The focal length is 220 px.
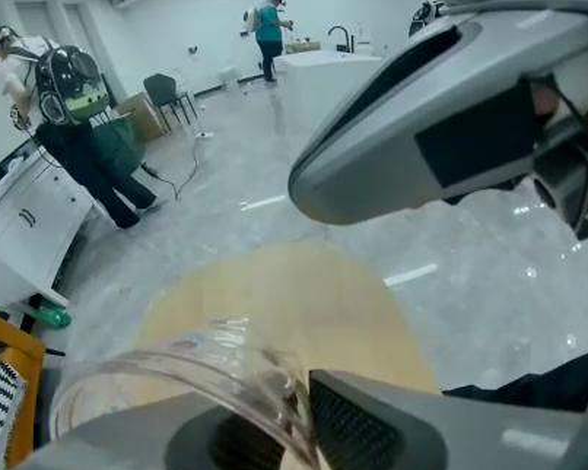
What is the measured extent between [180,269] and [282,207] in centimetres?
62.9

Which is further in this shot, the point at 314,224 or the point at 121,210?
the point at 121,210

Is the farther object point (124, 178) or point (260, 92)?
point (260, 92)

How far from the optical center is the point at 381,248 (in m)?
0.931

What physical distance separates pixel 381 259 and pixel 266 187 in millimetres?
832

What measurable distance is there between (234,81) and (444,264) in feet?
15.397

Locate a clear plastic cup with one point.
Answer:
(191, 370)

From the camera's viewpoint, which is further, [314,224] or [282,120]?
[282,120]

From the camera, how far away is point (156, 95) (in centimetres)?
228.7

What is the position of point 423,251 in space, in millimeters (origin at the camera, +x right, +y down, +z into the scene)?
(572, 64, 886)

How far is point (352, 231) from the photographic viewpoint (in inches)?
40.29

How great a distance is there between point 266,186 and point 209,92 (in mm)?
4028

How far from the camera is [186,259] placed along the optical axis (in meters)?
1.061

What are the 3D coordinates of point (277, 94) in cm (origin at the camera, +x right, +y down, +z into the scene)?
(-23.4, -211.8, 304.2)

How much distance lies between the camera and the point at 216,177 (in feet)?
5.176

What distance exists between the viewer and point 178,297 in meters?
0.392

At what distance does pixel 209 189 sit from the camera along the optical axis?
1480mm

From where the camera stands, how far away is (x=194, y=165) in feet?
5.914
